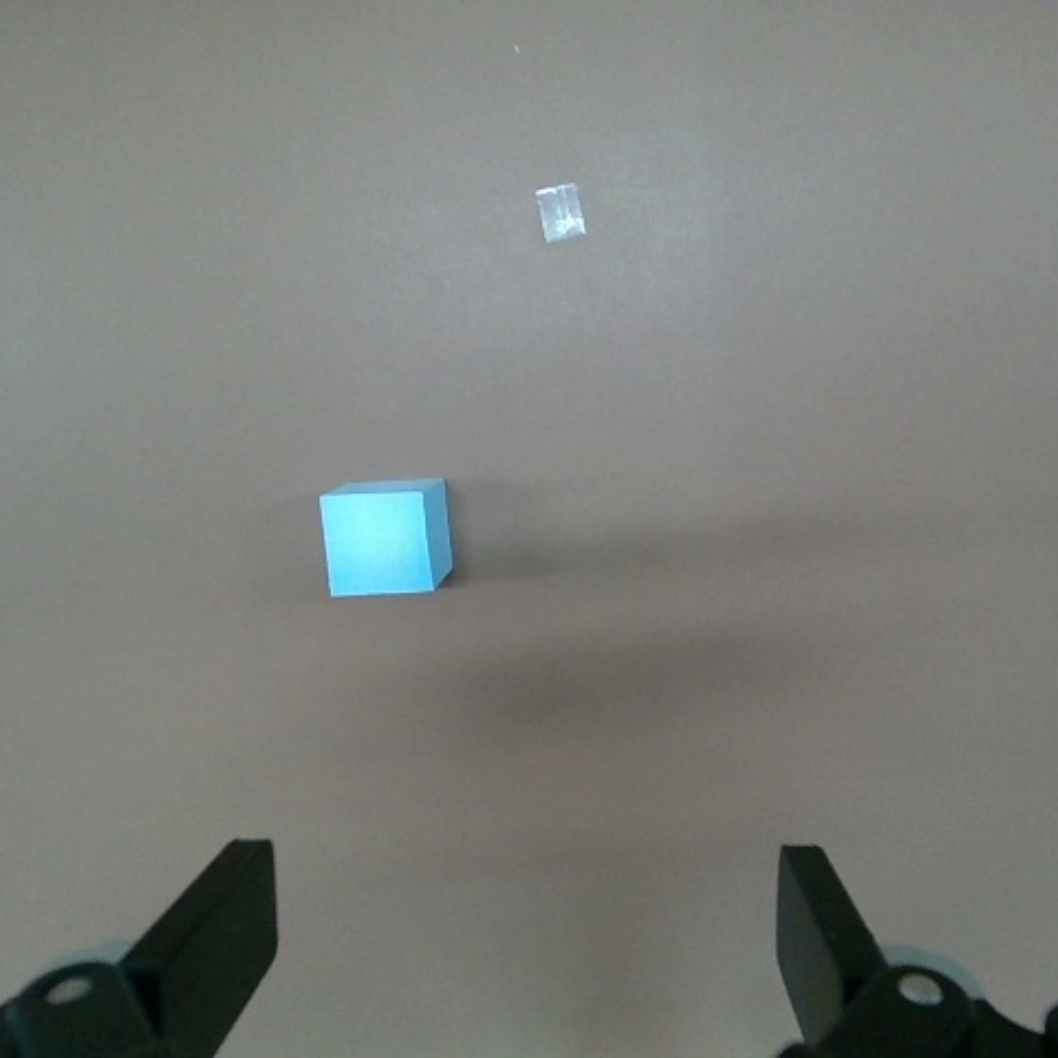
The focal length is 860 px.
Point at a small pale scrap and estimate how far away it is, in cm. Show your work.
Pixel: (560, 208)
Opposite edges: (555, 186), (567, 240)
Size in pixels = √((567 - 555)² + (240 - 186)²) = 55 px
True size ≈ 3.1 cm
Distance = focal length · true size / size in pixels = 860 · 3.1 / 55 = 48.5 cm
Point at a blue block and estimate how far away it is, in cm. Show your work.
Pixel: (384, 527)
Opposite edges: (382, 481), (390, 593)
Size in pixels = √((390 - 382)² + (593 - 481)²) = 112 px
True size ≈ 6.5 cm
Distance = focal length · true size / size in pixels = 860 · 6.5 / 112 = 49.9 cm
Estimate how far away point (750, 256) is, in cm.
50.3
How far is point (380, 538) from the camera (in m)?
0.486
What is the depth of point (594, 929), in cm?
60.1
